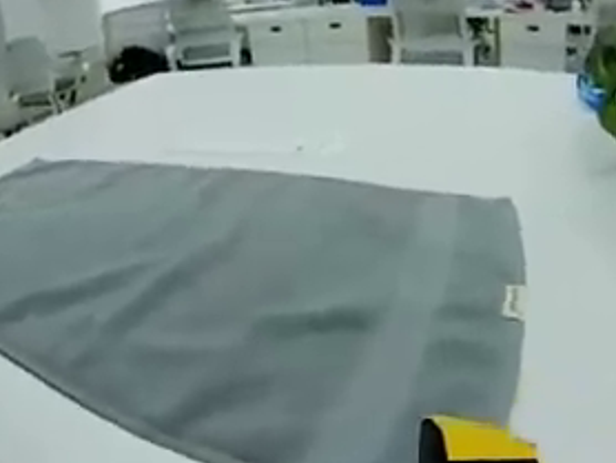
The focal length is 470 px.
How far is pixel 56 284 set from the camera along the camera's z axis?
1.199 feet

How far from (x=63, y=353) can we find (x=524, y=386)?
0.306 meters

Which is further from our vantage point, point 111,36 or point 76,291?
point 111,36

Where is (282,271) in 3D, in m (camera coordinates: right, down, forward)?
(-0.020, 0.031, 0.373)

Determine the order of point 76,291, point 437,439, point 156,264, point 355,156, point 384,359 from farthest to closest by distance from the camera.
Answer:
point 355,156
point 156,264
point 76,291
point 384,359
point 437,439

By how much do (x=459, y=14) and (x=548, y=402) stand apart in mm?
2650

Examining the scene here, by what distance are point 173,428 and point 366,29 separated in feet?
8.867

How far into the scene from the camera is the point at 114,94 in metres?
1.121

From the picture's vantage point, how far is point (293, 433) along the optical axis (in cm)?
23.9

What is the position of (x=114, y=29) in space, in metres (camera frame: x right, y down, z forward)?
(-1.238, -1.374, 2.754)

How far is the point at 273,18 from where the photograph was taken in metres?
2.753

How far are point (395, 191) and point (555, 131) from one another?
331 millimetres

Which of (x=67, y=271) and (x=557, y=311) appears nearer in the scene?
(x=557, y=311)

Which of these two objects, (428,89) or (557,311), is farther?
(428,89)

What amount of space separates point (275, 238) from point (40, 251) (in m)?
0.237

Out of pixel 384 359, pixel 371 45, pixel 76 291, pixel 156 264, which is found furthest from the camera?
pixel 371 45

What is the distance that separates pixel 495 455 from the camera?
0.303 feet

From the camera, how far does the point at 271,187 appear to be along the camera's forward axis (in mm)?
513

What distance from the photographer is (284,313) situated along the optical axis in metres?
0.328

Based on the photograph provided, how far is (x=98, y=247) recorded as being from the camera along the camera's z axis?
0.418 meters

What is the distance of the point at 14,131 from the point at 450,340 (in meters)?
3.147

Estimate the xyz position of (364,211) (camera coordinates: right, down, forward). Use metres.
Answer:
(0.055, -0.019, 0.449)

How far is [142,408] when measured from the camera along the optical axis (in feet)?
0.827
